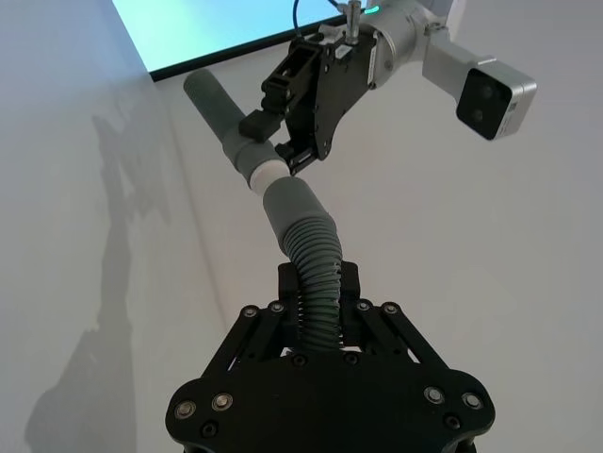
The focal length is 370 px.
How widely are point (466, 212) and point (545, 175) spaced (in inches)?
8.22

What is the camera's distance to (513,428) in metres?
0.59

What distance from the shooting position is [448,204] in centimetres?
76.1

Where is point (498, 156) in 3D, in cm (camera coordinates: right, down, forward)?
(43.0, -15.4, 80.9)

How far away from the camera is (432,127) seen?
0.84 metres

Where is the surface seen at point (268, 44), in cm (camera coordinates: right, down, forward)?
(-10.9, -57.6, 117.0)

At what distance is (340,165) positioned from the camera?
801mm

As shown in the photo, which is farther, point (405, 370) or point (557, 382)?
point (557, 382)

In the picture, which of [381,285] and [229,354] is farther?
[381,285]

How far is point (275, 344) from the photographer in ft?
0.47

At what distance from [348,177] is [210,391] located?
27.89 inches

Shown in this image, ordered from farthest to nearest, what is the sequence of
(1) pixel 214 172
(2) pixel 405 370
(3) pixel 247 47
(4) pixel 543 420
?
(3) pixel 247 47, (1) pixel 214 172, (4) pixel 543 420, (2) pixel 405 370

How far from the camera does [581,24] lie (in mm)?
1001

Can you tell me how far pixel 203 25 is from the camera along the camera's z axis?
115.6 centimetres

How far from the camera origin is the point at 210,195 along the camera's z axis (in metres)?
0.81

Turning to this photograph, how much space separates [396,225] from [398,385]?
0.65 meters

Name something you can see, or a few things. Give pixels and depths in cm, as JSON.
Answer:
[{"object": "hose", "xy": [316, 260], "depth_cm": 17.0}]

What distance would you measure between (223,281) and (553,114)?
2.756 feet
